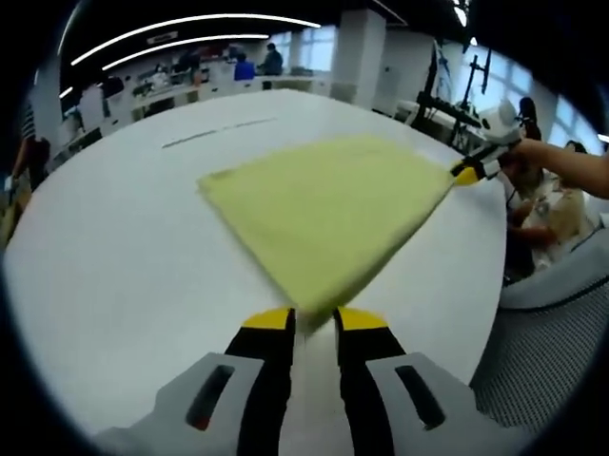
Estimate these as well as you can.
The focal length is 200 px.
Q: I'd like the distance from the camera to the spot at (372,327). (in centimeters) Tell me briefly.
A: The camera sees the spot at (372,327) at a depth of 8.7 cm.
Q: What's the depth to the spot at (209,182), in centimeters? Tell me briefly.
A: The camera sees the spot at (209,182) at a depth of 22.8 cm.
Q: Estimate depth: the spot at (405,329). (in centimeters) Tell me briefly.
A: The range from the camera to the spot at (405,329) is 12.3 cm.
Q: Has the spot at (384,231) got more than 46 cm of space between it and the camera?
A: no
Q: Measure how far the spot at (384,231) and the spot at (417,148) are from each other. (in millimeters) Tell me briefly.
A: The spot at (417,148) lies at a distance from the spot at (384,231) of about 352 mm.
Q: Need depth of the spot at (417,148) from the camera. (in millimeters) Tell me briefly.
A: The z-distance from the camera to the spot at (417,148) is 425 mm.
